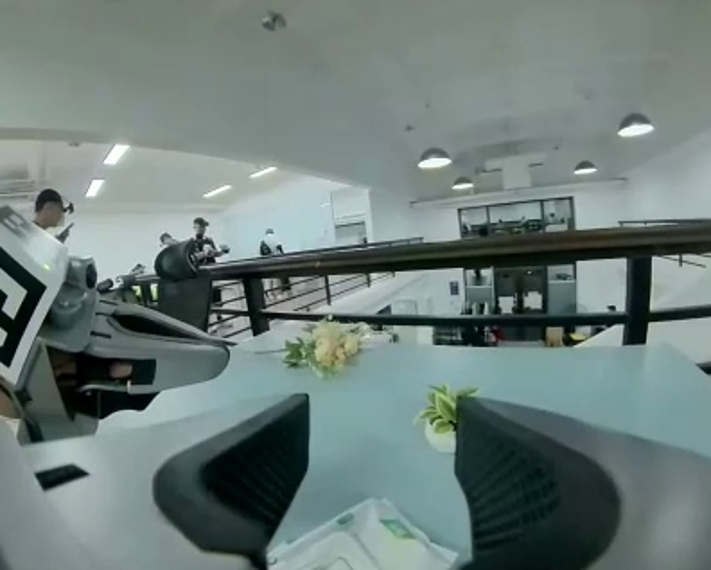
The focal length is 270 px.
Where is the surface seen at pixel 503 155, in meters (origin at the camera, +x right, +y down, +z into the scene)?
(3.323, -2.924, 5.186)

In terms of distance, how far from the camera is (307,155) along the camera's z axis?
143.34 inches

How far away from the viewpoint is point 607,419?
27.7cm

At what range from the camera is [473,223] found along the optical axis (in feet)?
20.470

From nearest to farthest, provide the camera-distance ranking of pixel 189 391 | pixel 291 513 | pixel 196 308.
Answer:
pixel 291 513 → pixel 189 391 → pixel 196 308

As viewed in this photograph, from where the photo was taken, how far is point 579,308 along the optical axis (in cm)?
569.7

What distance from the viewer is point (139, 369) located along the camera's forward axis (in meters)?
0.145

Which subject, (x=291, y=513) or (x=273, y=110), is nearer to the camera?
(x=291, y=513)

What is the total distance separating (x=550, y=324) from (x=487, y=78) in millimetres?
4103

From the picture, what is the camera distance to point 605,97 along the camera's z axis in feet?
9.196

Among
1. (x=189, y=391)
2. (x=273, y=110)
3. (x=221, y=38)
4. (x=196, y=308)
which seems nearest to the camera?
(x=189, y=391)

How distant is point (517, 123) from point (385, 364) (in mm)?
5687

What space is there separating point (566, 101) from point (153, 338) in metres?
5.679

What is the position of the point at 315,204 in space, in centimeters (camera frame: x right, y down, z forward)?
(-91.8, -179.4, 587.1)

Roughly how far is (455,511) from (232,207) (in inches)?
279.17

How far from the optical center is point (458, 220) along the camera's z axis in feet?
21.245

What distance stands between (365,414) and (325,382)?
151mm

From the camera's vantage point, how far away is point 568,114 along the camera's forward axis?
3555 millimetres

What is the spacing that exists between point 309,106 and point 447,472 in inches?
158.85

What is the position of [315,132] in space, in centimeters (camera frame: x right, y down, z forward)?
(-61.2, -217.8, 354.7)

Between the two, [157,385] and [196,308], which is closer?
[157,385]

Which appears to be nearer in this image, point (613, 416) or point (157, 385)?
point (157, 385)

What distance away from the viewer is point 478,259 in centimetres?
66.0
